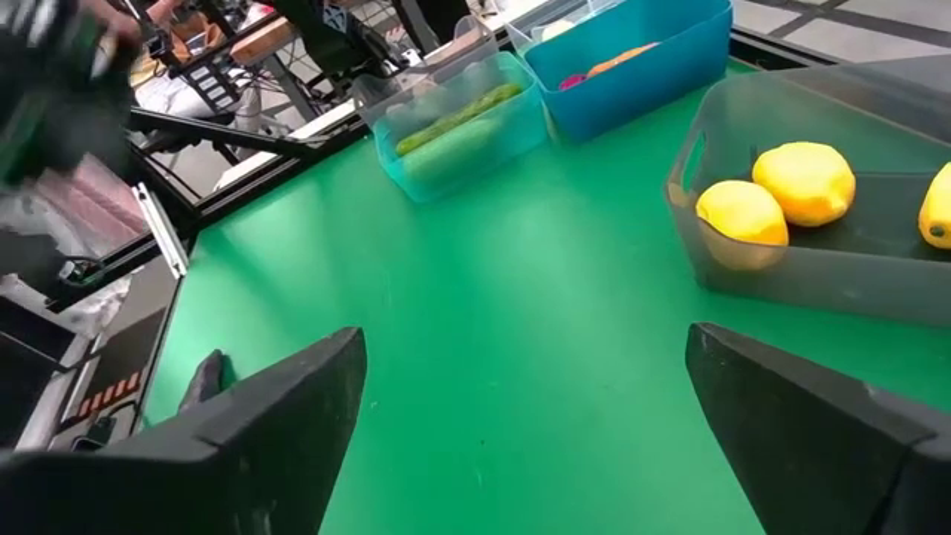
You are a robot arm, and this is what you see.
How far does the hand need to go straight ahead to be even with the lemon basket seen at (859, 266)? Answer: 14.2cm more.
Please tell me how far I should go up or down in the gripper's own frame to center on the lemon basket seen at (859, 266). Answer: Shift 3.1cm down.
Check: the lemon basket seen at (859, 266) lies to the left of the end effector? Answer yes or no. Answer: No
